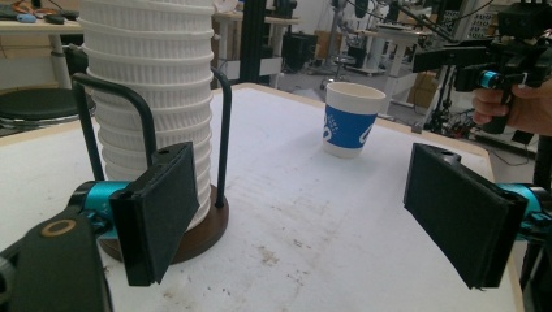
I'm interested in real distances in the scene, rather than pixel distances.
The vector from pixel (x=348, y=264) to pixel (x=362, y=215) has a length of 7 cm.
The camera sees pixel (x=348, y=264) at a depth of 23 cm.
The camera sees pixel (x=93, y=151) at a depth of 20 cm.
